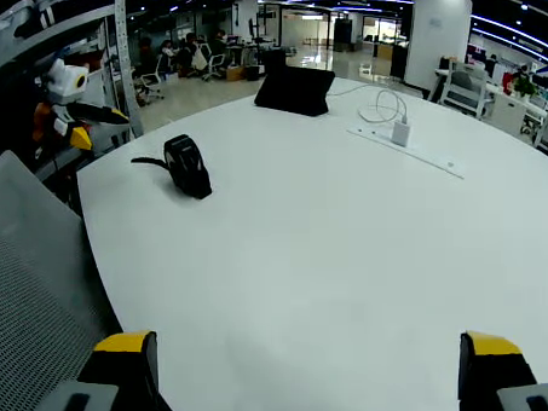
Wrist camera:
So which is further, the spot at pixel (x=399, y=301) or the spot at pixel (x=508, y=179)? The spot at pixel (x=508, y=179)
So which is further, the spot at pixel (x=355, y=42) or the spot at pixel (x=414, y=62)? The spot at pixel (x=355, y=42)
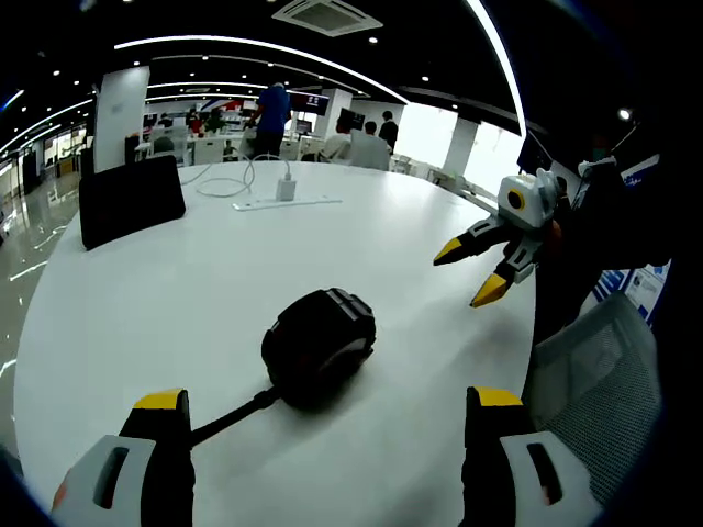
So which is further, the spot at pixel (x=523, y=232) or the spot at pixel (x=508, y=346)? The spot at pixel (x=508, y=346)
So which is further, the spot at pixel (x=528, y=321) or the spot at pixel (x=204, y=102)? The spot at pixel (x=204, y=102)
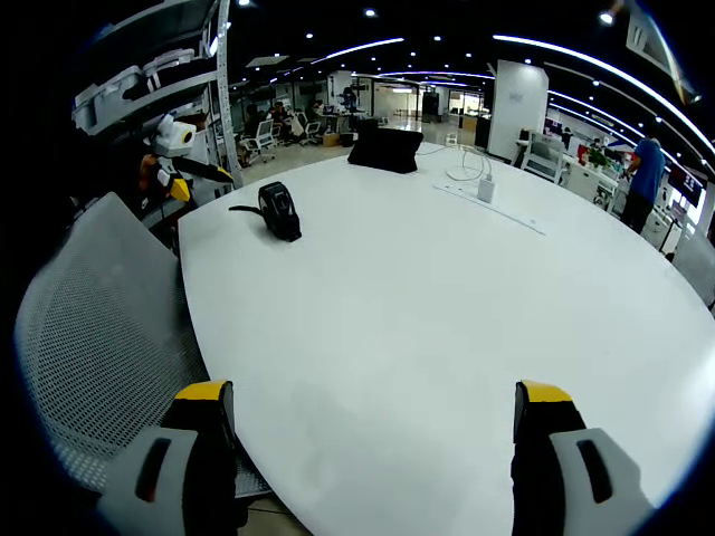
So which is further, the spot at pixel (x=219, y=385) or the spot at pixel (x=565, y=288)? The spot at pixel (x=565, y=288)
So which is further, the spot at pixel (x=532, y=165) or the spot at pixel (x=374, y=371)? The spot at pixel (x=532, y=165)
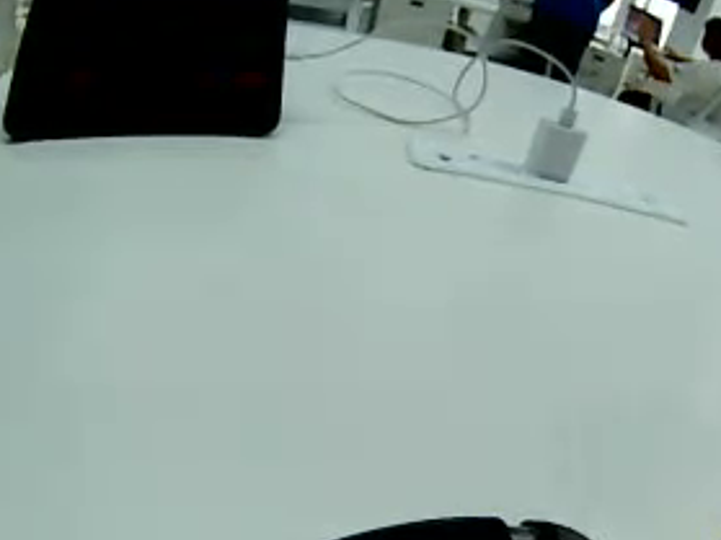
So which is further, the spot at pixel (x=236, y=285) or the spot at pixel (x=461, y=231)? The spot at pixel (x=461, y=231)
So which is further, the spot at pixel (x=396, y=19) or the spot at pixel (x=324, y=375)? The spot at pixel (x=396, y=19)
